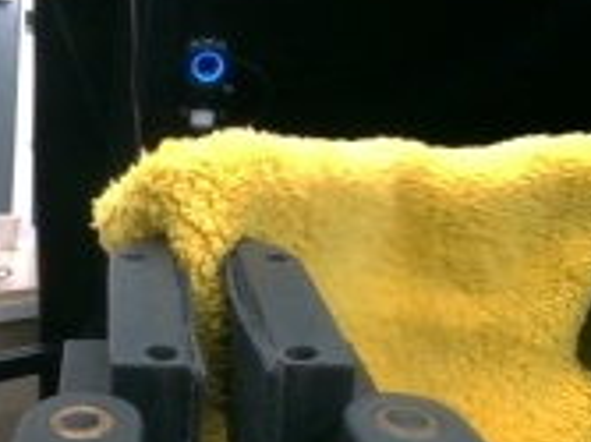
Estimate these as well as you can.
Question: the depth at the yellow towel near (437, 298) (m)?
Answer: 0.18 metres.

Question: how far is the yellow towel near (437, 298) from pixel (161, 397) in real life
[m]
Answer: It's about 0.11 metres.

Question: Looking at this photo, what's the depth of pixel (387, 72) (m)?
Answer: It's 1.27 metres away.

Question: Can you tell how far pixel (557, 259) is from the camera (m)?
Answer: It's 0.18 metres away.

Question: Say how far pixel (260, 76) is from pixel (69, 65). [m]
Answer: About 0.34 metres, straight-line.

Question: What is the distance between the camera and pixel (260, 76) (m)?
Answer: 1.40 metres or so.

